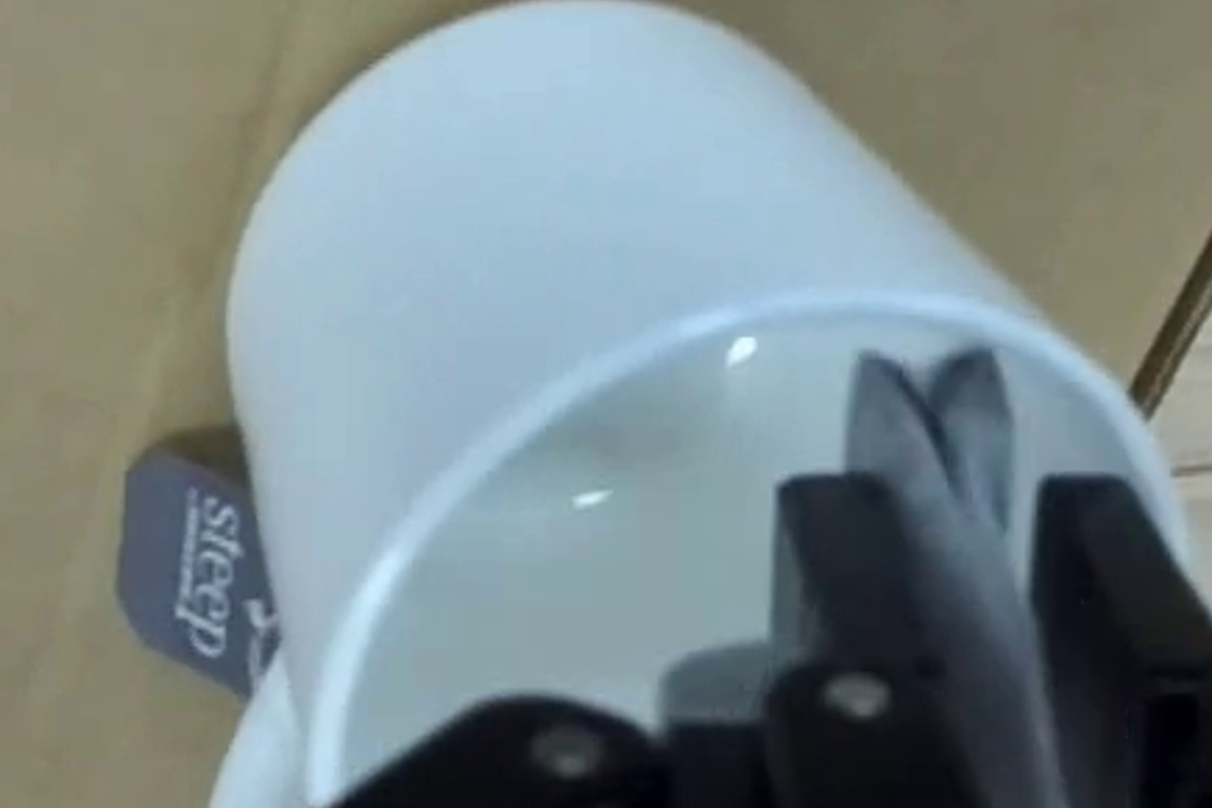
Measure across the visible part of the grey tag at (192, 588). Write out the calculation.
Actual span ≈ 3.1 cm
Endpoints: (164, 440), (210, 681)
Apparent span = sqrt((210 - 164)^2 + (681 - 440)^2) = 245 px
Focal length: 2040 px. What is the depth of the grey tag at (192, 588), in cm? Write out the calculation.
Distance from the camera = focal length * actual span / apparent span = 2040 * 3.1 / 245 = 25.8 cm
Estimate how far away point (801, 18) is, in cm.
25.0
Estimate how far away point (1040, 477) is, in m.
0.173
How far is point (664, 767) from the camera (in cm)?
12.5
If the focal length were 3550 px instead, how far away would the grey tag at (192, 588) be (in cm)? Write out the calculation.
Distance from the camera = focal length * actual span / apparent span = 3550 * 3.1 / 245 = 44.9 cm
